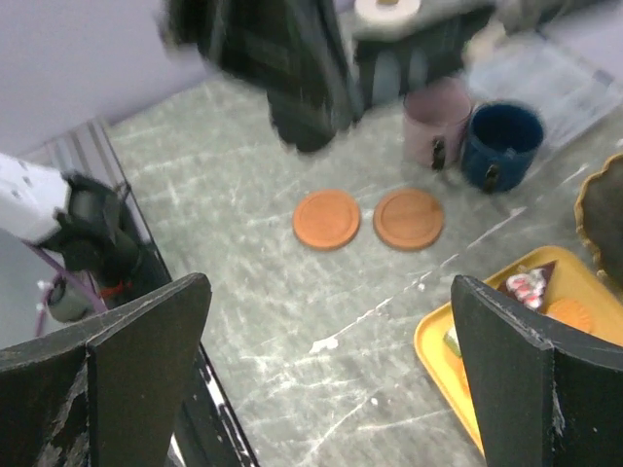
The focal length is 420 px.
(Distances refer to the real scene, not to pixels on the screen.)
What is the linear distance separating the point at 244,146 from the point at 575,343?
0.62m

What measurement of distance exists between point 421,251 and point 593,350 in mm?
455

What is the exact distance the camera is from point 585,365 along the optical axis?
0.07 meters

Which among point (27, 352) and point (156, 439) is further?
point (156, 439)

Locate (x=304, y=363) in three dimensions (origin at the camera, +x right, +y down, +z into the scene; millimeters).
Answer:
(-7, 147, 480)

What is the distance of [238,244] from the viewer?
1.879 ft

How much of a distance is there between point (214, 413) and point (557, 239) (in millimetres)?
451

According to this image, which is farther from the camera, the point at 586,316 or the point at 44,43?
the point at 44,43

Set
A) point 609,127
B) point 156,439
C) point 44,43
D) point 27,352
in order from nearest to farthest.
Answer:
point 27,352 < point 156,439 < point 609,127 < point 44,43

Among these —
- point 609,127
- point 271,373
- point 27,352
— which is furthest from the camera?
point 609,127

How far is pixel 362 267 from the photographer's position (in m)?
0.53

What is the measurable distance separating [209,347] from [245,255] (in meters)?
0.12

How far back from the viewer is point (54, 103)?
26.90 inches

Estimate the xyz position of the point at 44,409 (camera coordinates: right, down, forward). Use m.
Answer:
(-0.046, 0.030, 0.077)

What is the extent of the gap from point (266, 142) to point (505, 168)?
348mm

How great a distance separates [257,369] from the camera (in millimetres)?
487

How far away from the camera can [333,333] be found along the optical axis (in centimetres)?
49.1

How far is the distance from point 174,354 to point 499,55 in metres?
0.65

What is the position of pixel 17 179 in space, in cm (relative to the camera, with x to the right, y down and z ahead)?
(-27.4, -5.1, 41.5)

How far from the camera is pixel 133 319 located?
10.3 centimetres

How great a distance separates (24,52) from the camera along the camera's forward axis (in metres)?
0.61

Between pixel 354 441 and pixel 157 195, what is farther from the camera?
pixel 157 195

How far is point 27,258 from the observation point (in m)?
0.62
